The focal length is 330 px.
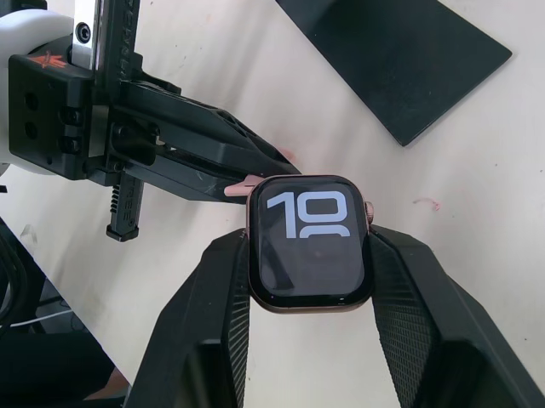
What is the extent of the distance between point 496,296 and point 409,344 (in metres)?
0.090

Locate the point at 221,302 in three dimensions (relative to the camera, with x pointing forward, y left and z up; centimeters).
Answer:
(6.5, 1.0, -1.9)

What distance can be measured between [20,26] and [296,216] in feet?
0.407

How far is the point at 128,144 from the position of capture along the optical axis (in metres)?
0.129

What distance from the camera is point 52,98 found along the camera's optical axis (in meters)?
0.112

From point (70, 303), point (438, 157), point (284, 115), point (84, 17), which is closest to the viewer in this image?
point (84, 17)

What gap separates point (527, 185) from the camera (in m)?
0.132

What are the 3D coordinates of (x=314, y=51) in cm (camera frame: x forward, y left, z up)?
(20.4, -2.7, 9.2)

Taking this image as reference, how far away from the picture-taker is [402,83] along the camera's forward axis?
0.165 metres

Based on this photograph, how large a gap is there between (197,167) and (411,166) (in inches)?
4.00

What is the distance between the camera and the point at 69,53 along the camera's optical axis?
0.408 ft

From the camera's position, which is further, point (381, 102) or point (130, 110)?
point (381, 102)

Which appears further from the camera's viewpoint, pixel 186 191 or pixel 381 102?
pixel 381 102

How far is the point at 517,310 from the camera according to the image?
0.127m

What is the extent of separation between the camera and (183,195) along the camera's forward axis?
5.03 inches

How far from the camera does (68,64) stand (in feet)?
0.391

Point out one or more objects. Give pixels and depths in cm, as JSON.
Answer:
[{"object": "base plate", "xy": [400, 59], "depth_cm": 16.7}]

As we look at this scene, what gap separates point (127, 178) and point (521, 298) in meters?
0.165
